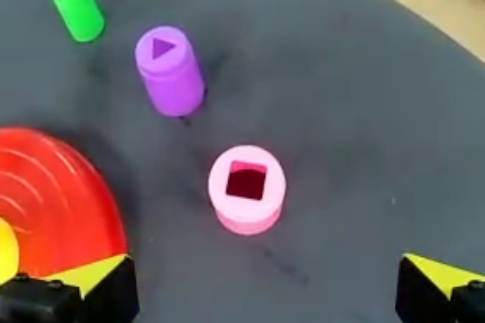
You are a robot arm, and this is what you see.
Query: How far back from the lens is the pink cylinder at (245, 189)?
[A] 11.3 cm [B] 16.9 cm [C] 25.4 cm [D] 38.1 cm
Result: B
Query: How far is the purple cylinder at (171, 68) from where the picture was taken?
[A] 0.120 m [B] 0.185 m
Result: B
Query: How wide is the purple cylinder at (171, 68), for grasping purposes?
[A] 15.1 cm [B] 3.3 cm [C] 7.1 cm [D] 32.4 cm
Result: B
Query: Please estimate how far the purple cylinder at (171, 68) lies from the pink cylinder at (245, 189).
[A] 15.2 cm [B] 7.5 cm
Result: B
